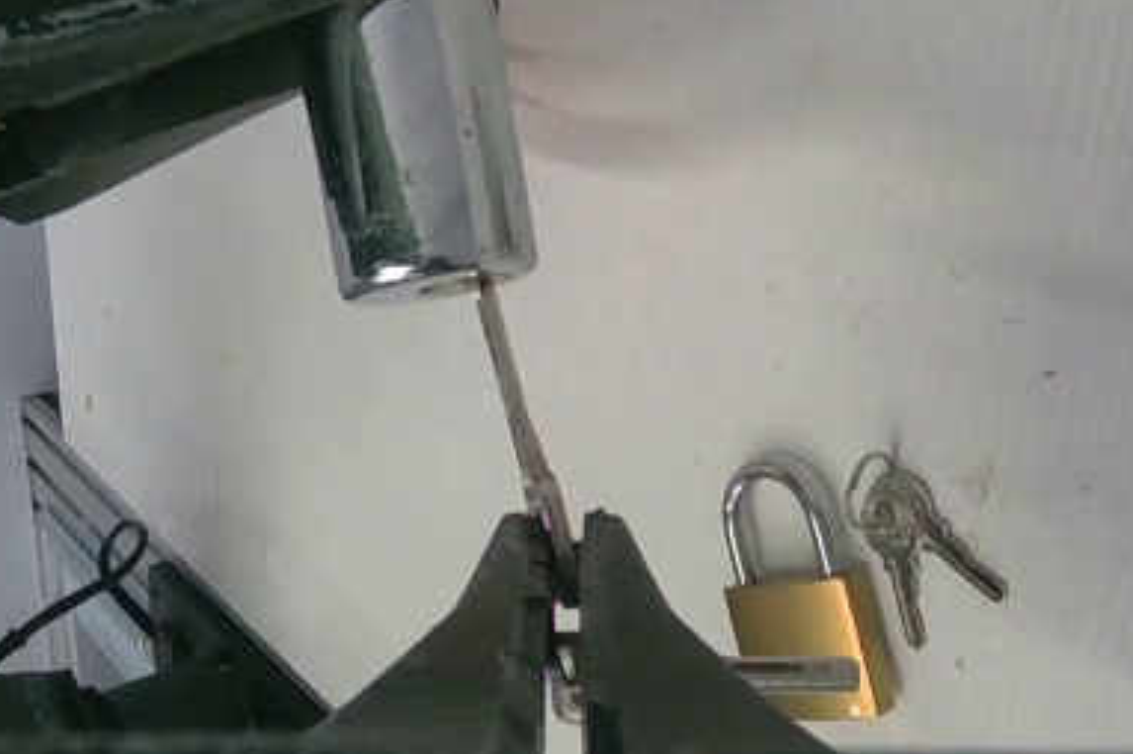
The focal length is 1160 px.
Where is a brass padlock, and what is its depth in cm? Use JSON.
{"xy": [823, 615], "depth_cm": 24.9}
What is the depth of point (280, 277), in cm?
43.1
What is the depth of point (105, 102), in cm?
15.2
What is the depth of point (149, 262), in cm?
52.4
